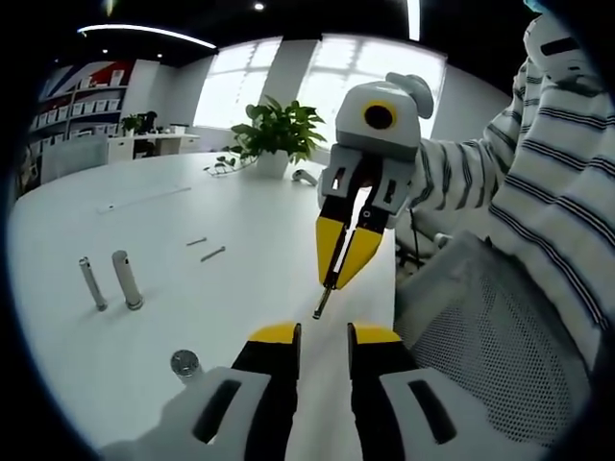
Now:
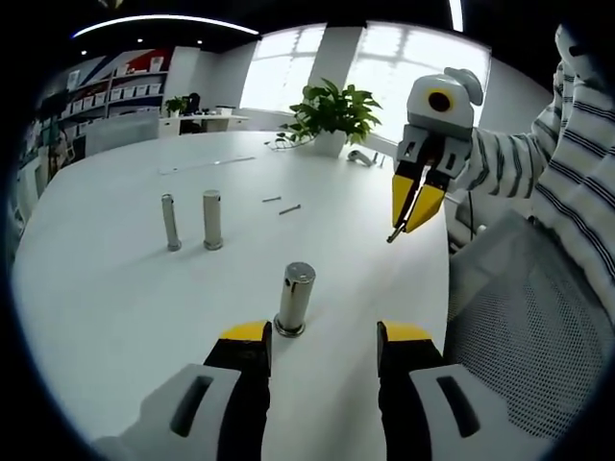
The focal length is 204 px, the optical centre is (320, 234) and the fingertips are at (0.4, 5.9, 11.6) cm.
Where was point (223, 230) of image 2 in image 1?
[142, 288]
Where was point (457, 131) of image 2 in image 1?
[399, 151]
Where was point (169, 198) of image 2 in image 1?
[86, 262]
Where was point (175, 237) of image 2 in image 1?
[100, 297]
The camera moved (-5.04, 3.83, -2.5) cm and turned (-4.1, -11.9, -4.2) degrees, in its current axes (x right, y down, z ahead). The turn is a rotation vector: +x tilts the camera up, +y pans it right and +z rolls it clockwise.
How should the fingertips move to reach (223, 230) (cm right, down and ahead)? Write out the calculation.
Same point in image 1: (142, 288)
Lens distortion: too large to triangulate
Estimated depth ≈ 24.2 cm
Right of the camera ≈ -12.5 cm
Down from the camera ≈ -0.5 cm
Offset = (right, down, depth) - fingertips = (-12.5, -0.5, 24.2) - (0.4, 5.9, 11.6) = (-12.9, -6.4, 12.6) cm
Between the fingers? no
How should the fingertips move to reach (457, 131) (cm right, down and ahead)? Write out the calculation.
Same point in image 1: (399, 151)
Lens distortion: too large to triangulate
Estimated depth ≈ 15.5 cm
Right of the camera ≈ 14.2 cm
Down from the camera ≈ -10.7 cm
Offset = (right, down, depth) - fingertips = (14.2, -10.7, 15.5) - (0.4, 5.9, 11.6) = (13.8, -16.6, 3.9) cm
Between the fingers? no
